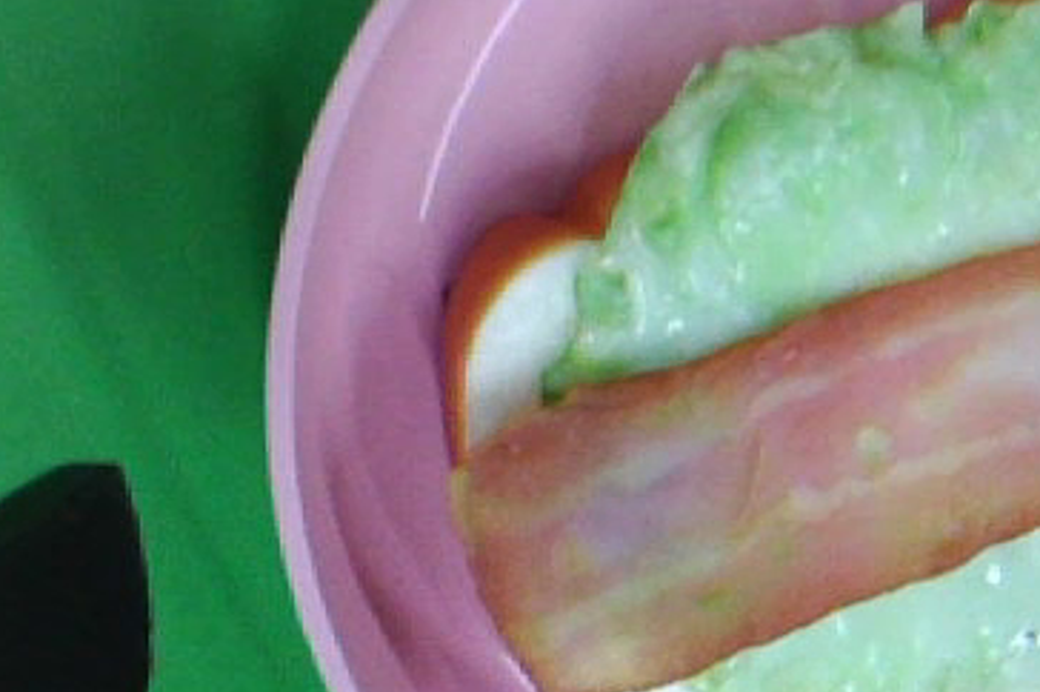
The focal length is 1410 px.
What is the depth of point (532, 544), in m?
0.203
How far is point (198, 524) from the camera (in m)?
0.220
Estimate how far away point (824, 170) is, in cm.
20.5
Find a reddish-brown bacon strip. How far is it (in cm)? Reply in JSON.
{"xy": [667, 519], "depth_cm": 20.2}
